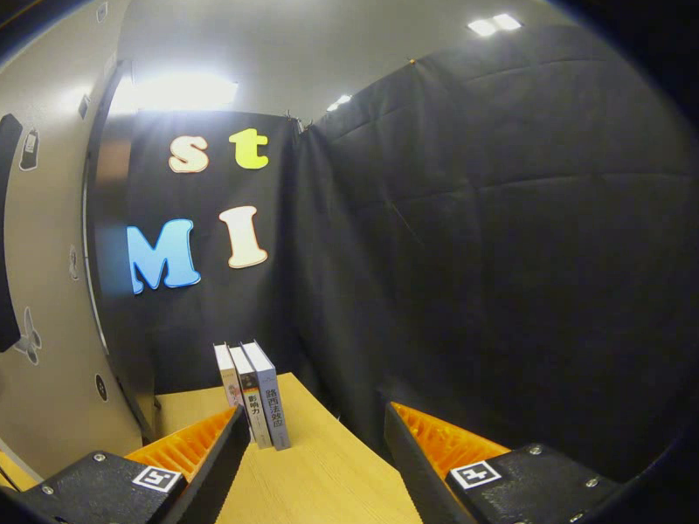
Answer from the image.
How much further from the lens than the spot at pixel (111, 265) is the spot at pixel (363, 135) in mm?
~620 millimeters
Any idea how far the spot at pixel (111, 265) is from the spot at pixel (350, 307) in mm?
~823 millimeters
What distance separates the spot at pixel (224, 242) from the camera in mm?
~1052 millimeters
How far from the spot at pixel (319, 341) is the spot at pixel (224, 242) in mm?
~600 millimeters
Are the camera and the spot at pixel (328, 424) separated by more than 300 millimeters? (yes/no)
yes
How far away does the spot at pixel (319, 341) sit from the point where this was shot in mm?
~1072 millimeters
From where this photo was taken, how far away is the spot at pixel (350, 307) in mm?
~1038 millimeters
